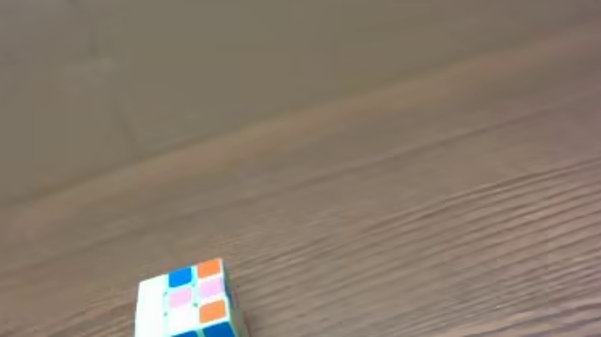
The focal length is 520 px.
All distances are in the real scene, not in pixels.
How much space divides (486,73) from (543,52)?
65mm

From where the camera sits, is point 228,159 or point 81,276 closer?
point 81,276

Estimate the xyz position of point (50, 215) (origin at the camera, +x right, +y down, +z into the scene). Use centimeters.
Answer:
(-27.8, 5.3, 54.9)

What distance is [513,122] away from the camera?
1.570 ft

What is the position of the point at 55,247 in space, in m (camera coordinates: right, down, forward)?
(-0.243, 0.079, 0.490)

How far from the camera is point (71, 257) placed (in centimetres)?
46.8

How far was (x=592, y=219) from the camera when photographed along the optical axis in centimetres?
35.7

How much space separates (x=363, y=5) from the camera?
58.2 cm

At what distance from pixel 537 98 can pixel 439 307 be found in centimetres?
26.6

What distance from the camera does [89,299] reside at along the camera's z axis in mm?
407

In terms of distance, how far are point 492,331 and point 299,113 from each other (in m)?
0.363

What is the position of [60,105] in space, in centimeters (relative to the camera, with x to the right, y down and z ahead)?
(-27.2, -7.2, 56.5)

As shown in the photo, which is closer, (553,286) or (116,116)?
(553,286)

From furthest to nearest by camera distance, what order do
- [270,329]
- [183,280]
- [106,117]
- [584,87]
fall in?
[106,117] > [584,87] > [270,329] > [183,280]

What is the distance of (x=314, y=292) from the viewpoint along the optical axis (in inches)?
14.05

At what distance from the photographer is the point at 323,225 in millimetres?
419

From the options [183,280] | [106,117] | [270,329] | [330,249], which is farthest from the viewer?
[106,117]

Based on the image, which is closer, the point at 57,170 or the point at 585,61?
the point at 585,61

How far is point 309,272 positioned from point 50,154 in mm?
381

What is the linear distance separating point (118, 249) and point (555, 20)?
53.9 centimetres

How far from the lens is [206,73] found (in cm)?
58.2

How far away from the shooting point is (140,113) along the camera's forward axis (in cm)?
58.8

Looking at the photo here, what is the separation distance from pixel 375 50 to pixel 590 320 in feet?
1.266
